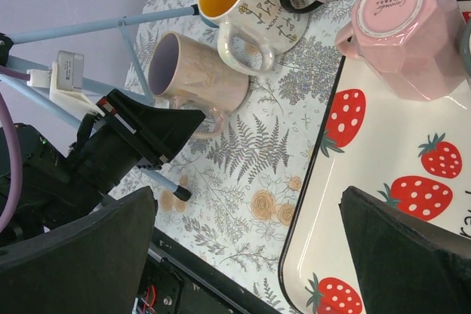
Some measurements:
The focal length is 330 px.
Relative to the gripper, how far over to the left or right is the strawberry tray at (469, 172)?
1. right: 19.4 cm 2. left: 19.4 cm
1

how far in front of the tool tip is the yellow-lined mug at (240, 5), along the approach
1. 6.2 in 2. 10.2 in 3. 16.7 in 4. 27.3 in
2

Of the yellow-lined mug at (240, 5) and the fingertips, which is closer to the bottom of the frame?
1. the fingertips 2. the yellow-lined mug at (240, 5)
1

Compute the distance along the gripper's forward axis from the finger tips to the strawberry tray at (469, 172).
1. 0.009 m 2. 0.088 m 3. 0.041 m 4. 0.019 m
2

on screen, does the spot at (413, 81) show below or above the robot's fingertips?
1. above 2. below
1

